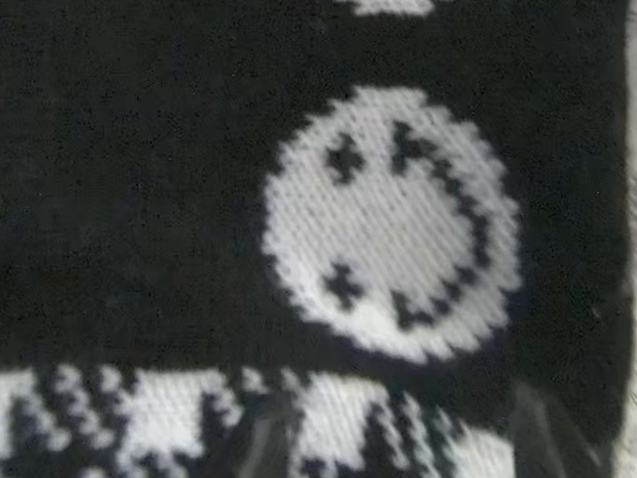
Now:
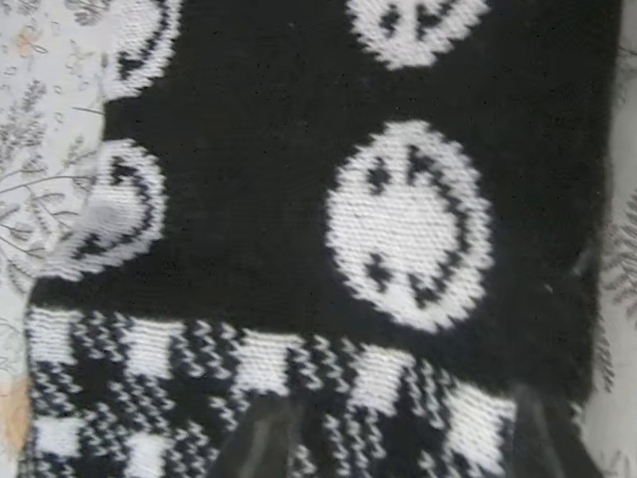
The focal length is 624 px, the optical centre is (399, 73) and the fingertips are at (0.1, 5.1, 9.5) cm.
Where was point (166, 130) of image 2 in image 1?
out of view
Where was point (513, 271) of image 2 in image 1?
[549, 293]
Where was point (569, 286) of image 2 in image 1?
[617, 308]
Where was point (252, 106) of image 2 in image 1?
[133, 48]
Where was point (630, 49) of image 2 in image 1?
[631, 11]
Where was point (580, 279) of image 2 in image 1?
[626, 296]
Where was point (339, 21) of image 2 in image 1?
out of view
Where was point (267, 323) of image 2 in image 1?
[168, 360]
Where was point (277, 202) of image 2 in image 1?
[180, 190]
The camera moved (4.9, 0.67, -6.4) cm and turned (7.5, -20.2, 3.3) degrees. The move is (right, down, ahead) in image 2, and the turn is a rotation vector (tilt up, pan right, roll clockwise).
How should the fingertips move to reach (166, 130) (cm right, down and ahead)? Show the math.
In image 1: out of view, so can't triangulate
Depth ≈ 25.8 cm
Right of the camera ≈ -9.6 cm
Down from the camera ≈ 2.2 cm
Offset = (right, down, depth) - fingertips = (-9.6, 2.2, 25.8) - (0.1, 5.1, 9.5) = (-9.7, -2.9, 16.3) cm
Between the fingers? no
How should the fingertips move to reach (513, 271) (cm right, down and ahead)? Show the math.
In image 1: (549, 293)
Lens distortion: small
With the camera's turn undone = (549, 293) rotated by (-7.5, 20.2, -3.3) degrees = (855, 422)
Shift in x = 855 - 513 = 342 px
Pixels from centre = 855 - 399 = 456 px
Depth = (focal length × move right - pixels from centre × move ahead) / shift = (624 × 4.9 - 456 × (-6.4)) / 342 = (3057.6 - (-2918.4)) / 342 = 5976 / 342 = 17.5 cm
Right of the camera ≈ 3.2 cm
Down from the camera ≈ 5.2 cm
Offset = (right, down, depth) - fingertips = (3.2, 5.2, 17.5) - (0.1, 5.1, 9.5) = (3.1, 0.1, 8.0) cm
Between the fingers? no
